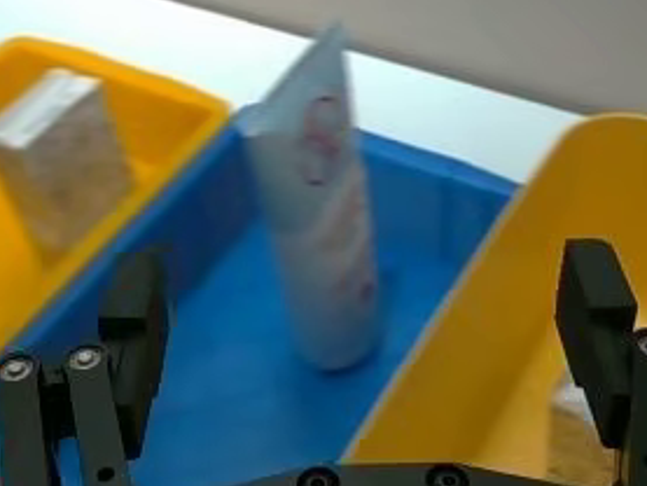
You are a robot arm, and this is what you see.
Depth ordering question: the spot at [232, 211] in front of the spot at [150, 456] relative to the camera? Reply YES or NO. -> NO.
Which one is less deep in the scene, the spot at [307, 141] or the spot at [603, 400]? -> spot at [603, 400]
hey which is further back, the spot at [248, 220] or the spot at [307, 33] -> spot at [307, 33]
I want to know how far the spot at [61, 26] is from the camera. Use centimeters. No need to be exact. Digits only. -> 72
